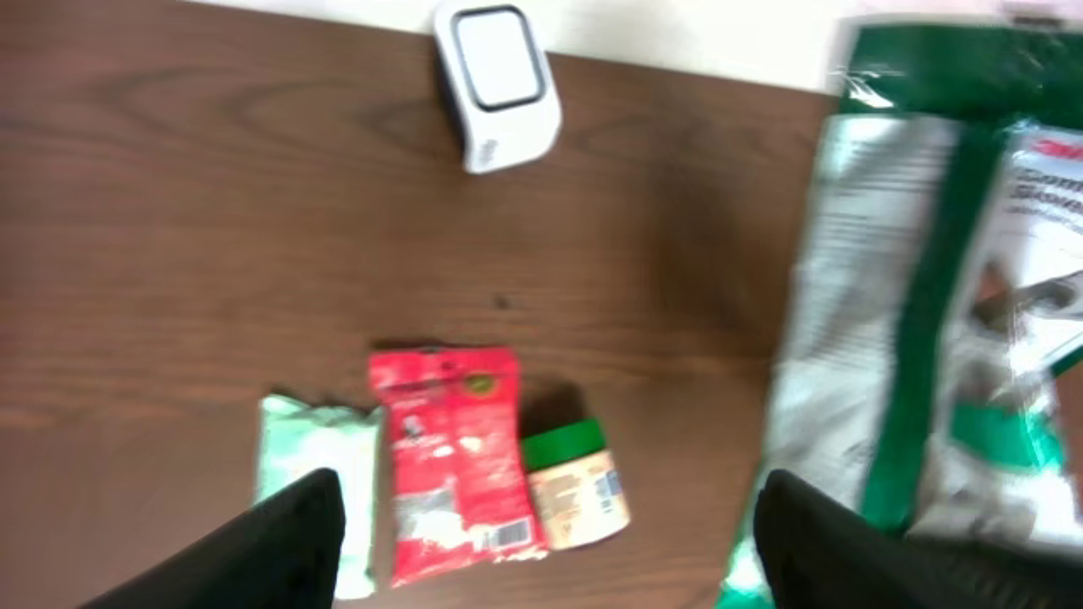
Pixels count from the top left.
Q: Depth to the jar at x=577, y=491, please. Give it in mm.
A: Roughly 390mm from the viewpoint.
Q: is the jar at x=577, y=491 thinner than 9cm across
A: Yep
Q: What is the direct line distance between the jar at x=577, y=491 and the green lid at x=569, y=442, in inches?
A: It comes to 1.4in.
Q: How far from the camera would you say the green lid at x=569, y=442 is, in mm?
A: I'd estimate 401mm.
